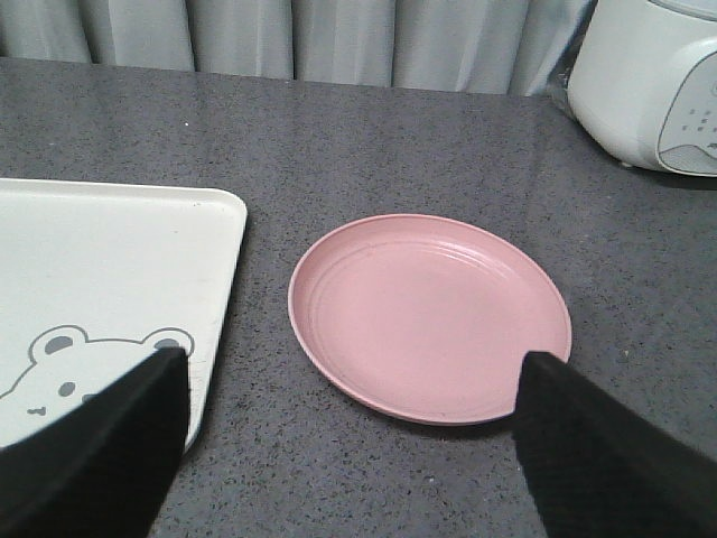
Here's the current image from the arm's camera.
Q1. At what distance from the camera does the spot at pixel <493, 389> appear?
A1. Estimated at 36.1 centimeters.

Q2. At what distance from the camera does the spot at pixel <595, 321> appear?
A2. Estimated at 42.8 centimeters.

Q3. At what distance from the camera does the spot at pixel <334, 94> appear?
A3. Estimated at 69.8 centimeters.

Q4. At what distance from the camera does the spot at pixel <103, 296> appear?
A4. Estimated at 40.3 centimeters.

